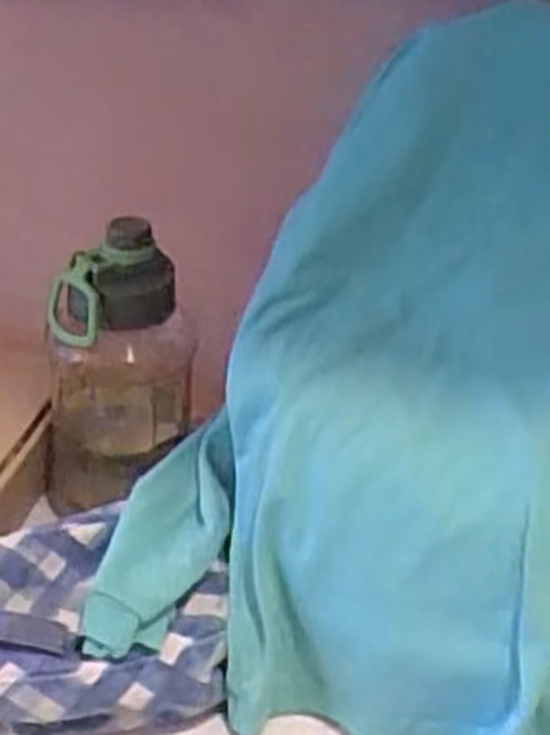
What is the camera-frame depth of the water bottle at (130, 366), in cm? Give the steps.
Edges: (120, 216), (120, 499)
Physical size across the view ≈ 21.1 cm
Size in pixels = 499 - 216 = 283 px
Focal length ≈ 1090 px
Depth = focal length · physical size / size in pixels = 1090 · 21.1 / 283 = 81.3 cm
